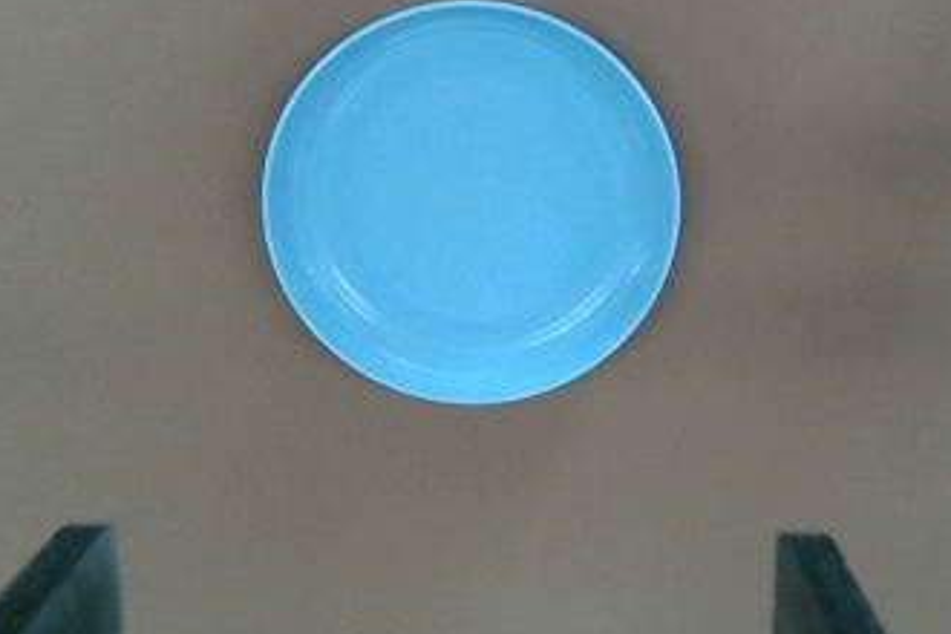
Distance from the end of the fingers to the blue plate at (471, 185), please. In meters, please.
about 0.386 meters
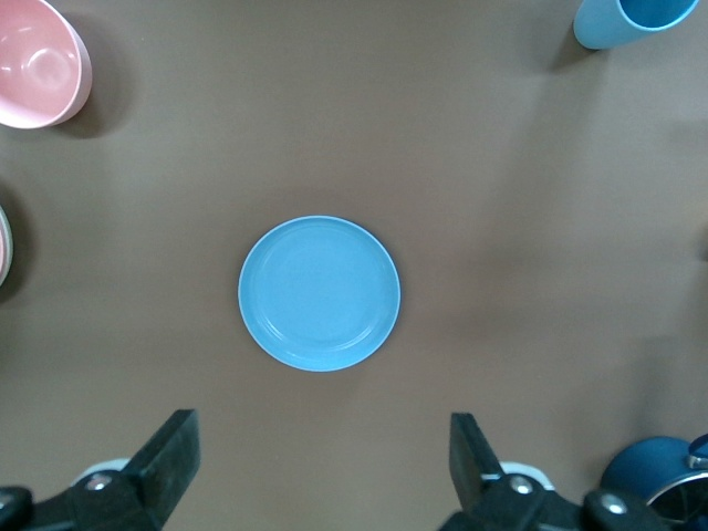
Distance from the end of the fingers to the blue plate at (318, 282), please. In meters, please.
about 0.381 meters
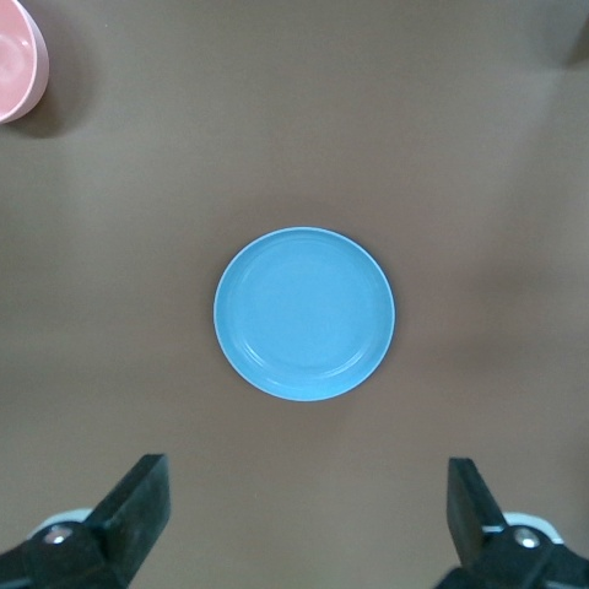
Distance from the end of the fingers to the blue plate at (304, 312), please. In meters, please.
about 0.380 meters
